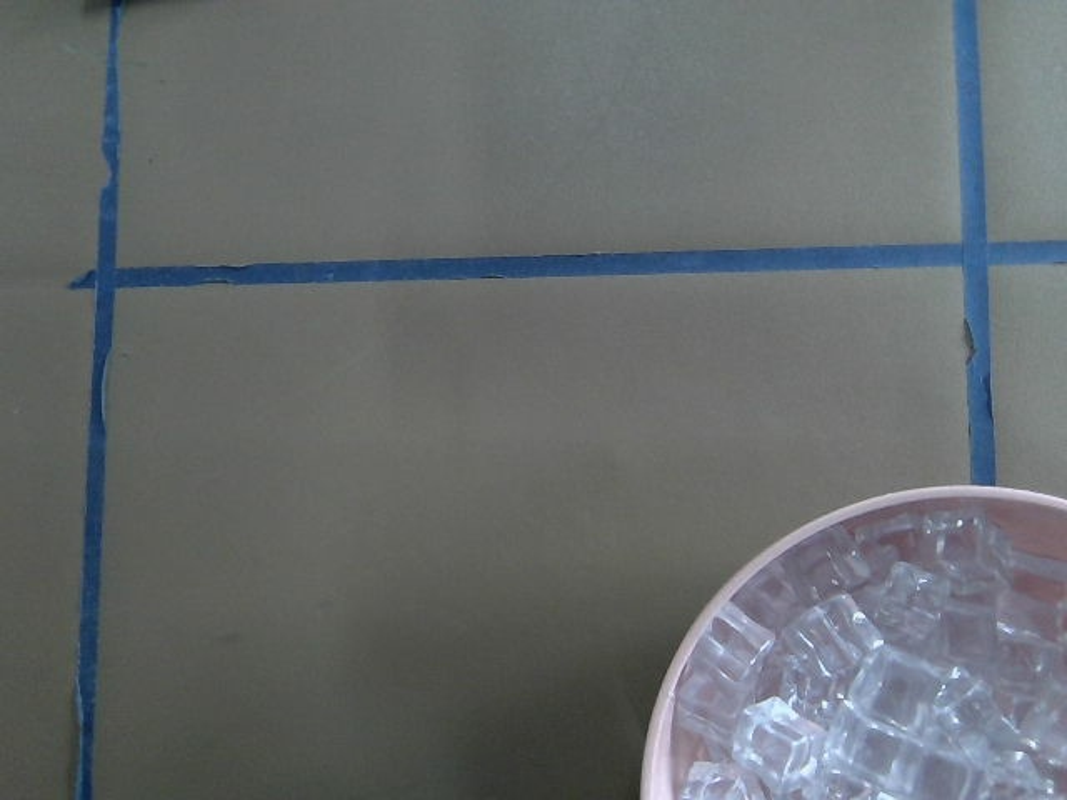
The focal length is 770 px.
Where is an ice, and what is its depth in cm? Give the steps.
Location: (776, 742)
Endpoints: (740, 719), (813, 771)
Apparent size = √((813 - 740)² + (771 - 719)²) = 90 px
Real size ≈ 3.0 cm
Depth = focal length × real size / apparent size = 770 × 3.0 / 90 = 25.7 cm
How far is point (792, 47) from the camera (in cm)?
35.1
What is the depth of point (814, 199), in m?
0.345
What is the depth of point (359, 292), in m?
0.365
